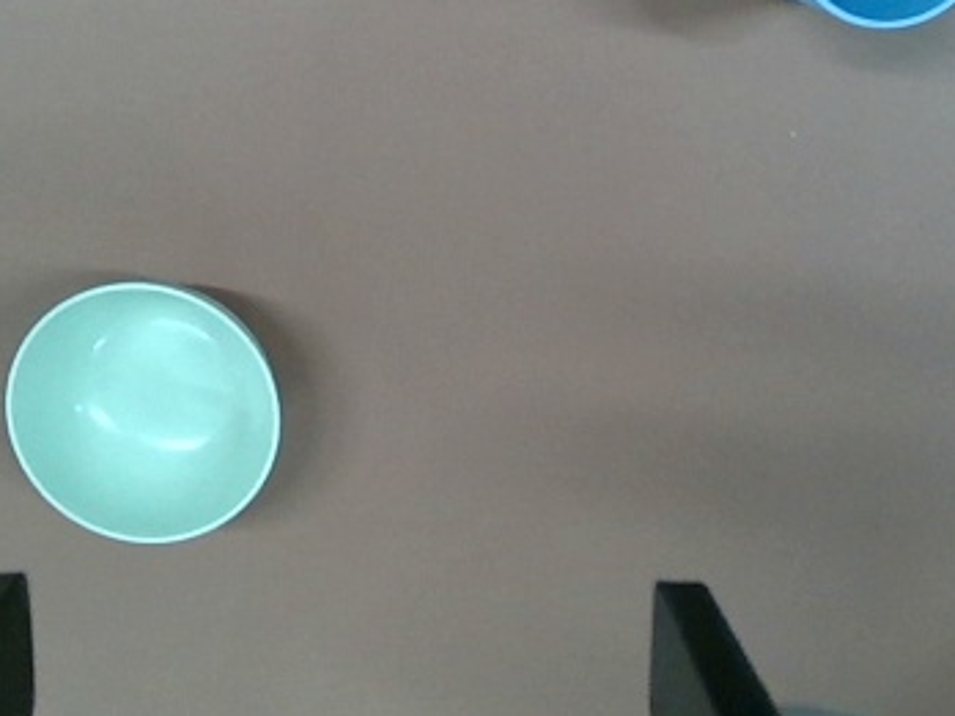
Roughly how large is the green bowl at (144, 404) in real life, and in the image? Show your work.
Actual size ≈ 13.4 cm
Opposite edges: (6, 412), (278, 412)
Size in pixels = 278 - 6 = 272 px
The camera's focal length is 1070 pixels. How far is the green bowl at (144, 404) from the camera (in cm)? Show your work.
Distance from the camera = focal length * actual size / size in pixels = 1070 * 13.4 / 272 = 52.7 cm
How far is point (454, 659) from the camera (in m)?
0.595
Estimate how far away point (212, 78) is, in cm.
54.0
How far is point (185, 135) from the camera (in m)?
0.546
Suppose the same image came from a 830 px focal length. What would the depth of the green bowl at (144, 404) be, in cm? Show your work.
Distance from the camera = focal length * actual size / size in pixels = 830 * 13.4 / 272 = 40.9 cm
